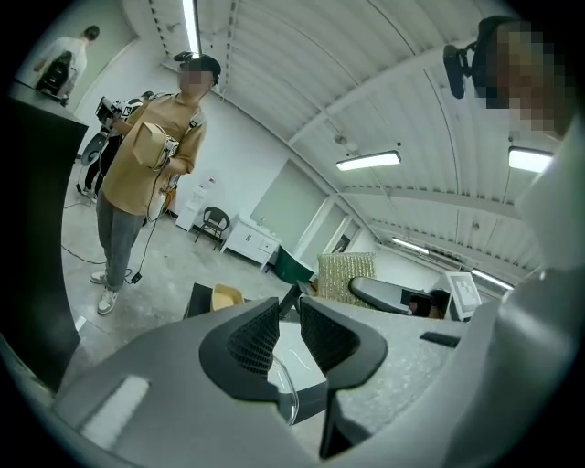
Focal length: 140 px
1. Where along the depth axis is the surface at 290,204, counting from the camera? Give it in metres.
3.421 metres
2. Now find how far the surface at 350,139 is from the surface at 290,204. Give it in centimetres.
200.9 centimetres
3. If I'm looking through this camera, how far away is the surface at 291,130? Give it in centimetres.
257.9 centimetres
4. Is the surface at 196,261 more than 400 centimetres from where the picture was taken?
no
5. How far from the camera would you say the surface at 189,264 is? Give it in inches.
62.6 inches
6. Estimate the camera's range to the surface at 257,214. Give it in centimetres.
314.8 centimetres
